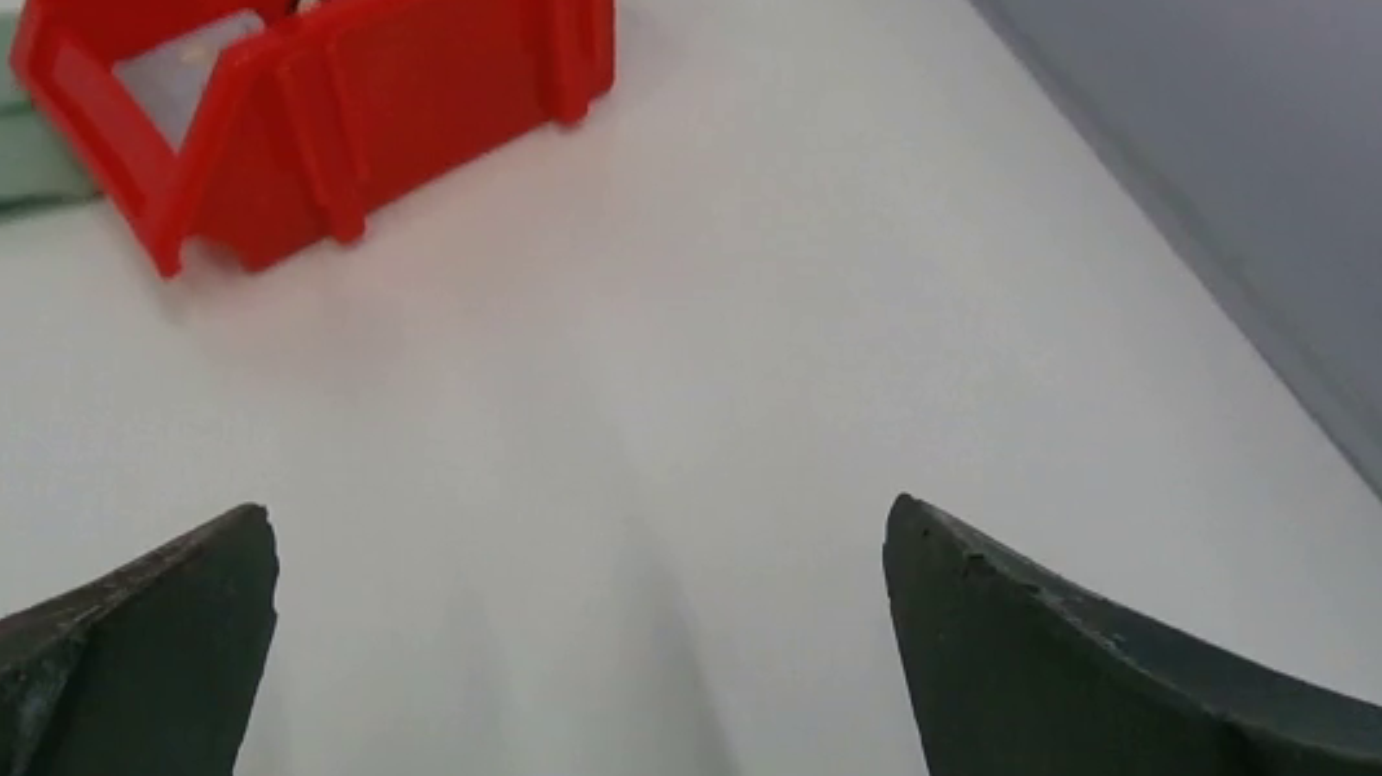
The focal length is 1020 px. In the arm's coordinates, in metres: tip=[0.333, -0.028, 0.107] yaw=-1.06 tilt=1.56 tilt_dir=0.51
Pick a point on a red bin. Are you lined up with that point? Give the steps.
Red bin: at (430, 32)
Spot straight below the gripper: (600, 757)
Offset right in the image: about -0.048 m
Offset up in the image: about 0.189 m
Image right, in the arm's axes = (cos(yaw), sin(yaw)) = (cos(-1.06), sin(-1.06)) = (0.489, -0.872)
Image up, in the arm's axes = (-sin(yaw), cos(yaw)) = (0.872, 0.489)
Move = offset right * image right + offset up * image up = -0.048 * (0.489, -0.872) + 0.189 * (0.872, 0.489) = (0.141, 0.134) m
New position = tip + move = (0.333, -0.028) + (0.141, 0.134) = (0.474, 0.106) m
Distance to move = sqrt(0.141^2 + 0.134^2) = 0.195 m
Lined up (within 0.02 m)? 0.195 >= 0.02, so no
